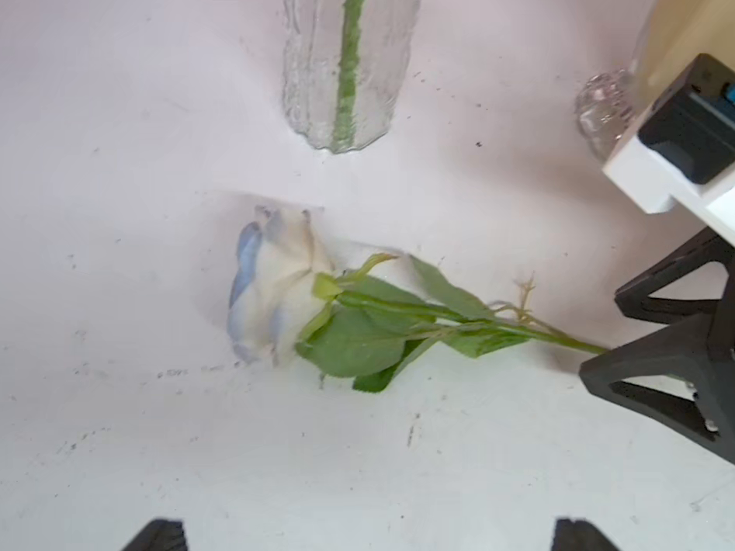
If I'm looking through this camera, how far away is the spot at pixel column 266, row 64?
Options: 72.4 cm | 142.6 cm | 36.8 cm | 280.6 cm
36.8 cm
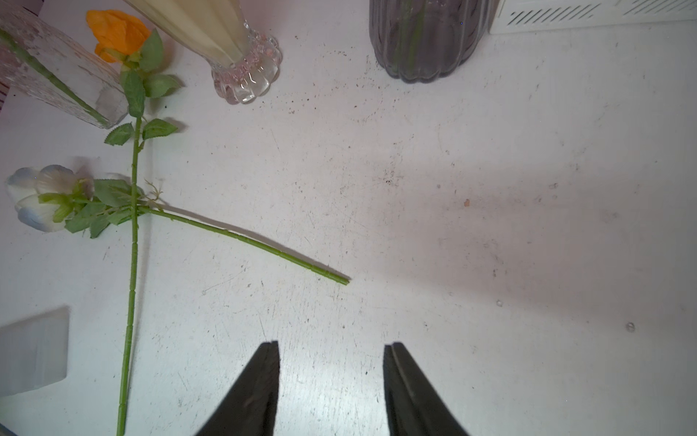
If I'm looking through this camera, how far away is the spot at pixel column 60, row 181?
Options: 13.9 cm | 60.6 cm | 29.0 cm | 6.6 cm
29.0 cm
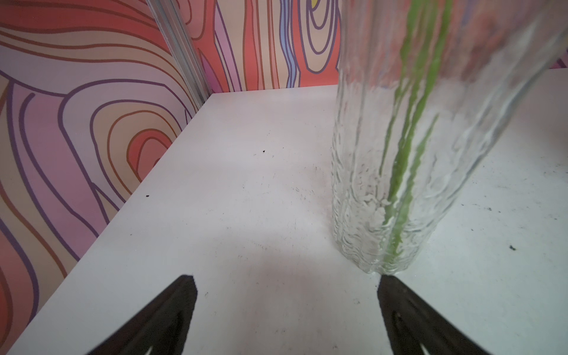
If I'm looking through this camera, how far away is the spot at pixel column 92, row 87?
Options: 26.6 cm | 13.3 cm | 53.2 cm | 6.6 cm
26.6 cm
